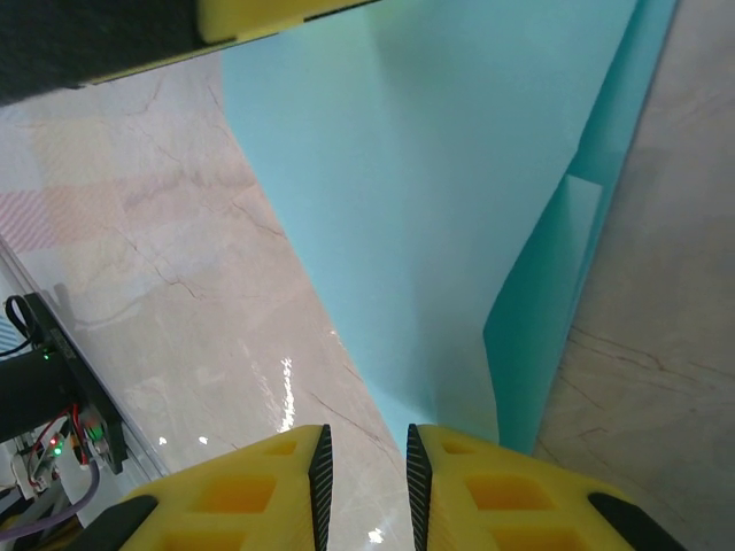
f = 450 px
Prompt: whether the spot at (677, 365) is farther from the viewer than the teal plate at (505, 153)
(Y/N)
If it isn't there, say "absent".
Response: absent

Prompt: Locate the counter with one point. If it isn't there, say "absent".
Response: (171, 287)

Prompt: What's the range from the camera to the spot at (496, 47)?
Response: 6.7 cm

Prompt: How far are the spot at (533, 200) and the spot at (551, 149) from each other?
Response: 0.8 cm

